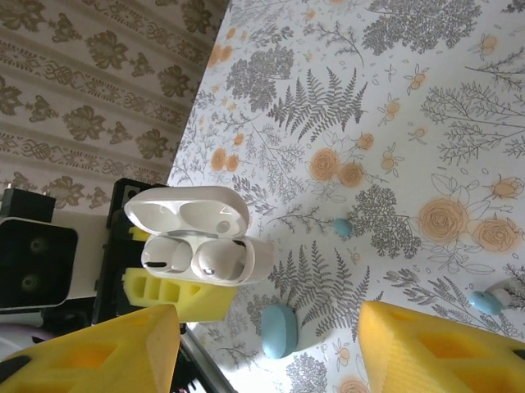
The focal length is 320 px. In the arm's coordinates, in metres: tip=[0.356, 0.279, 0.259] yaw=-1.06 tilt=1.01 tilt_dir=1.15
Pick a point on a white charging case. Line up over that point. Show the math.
White charging case: pixel (185, 209)
Spot straight below the gripper: (468, 301)
Offset right in the image: about -0.039 m
Offset up in the image: about 0.040 m
Image right, in the arm's axes = (cos(yaw), sin(yaw)) = (cos(-1.06), sin(-1.06)) = (0.489, -0.872)
Image up, in the arm's axes = (-sin(yaw), cos(yaw)) = (0.872, 0.489)
Move = offset right * image right + offset up * image up = -0.039 * (0.489, -0.872) + 0.040 * (0.872, 0.489) = (0.016, 0.054) m
Goal = tip + move = (0.356, 0.279) + (0.016, 0.054) = (0.372, 0.333) m
Length of the move = sqrt(0.016^2 + 0.054^2) = 0.056 m
Lined up before the move (within 0.02 m)? 0.056 >= 0.02, so no
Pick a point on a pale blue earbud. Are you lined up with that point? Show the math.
Pale blue earbud: pixel (341, 228)
Spot straight below the gripper: (468, 301)
Offset right in the image: about -0.106 m
Offset up in the image: about 0.078 m
Image right, in the arm's axes = (cos(yaw), sin(yaw)) = (cos(-1.06), sin(-1.06)) = (0.489, -0.872)
Image up, in the arm's axes = (-sin(yaw), cos(yaw)) = (0.872, 0.489)
Move = offset right * image right + offset up * image up = -0.106 * (0.489, -0.872) + 0.078 * (0.872, 0.489) = (0.016, 0.131) m
Goal = tip + move = (0.356, 0.279) + (0.016, 0.131) = (0.372, 0.410) m
Length of the move = sqrt(0.016^2 + 0.131^2) = 0.132 m
Lined up (within 0.02 m)? 0.132 >= 0.02, so no
